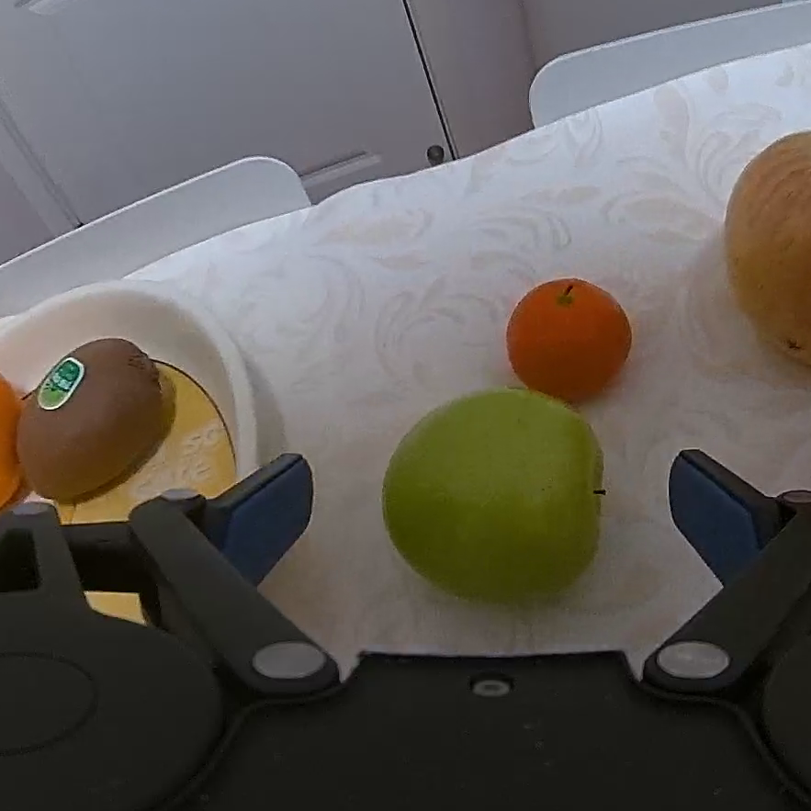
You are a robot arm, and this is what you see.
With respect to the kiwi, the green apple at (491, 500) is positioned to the right in the frame.
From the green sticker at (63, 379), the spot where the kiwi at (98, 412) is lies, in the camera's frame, 1.6 cm right, 1.0 cm down and 0.2 cm back.
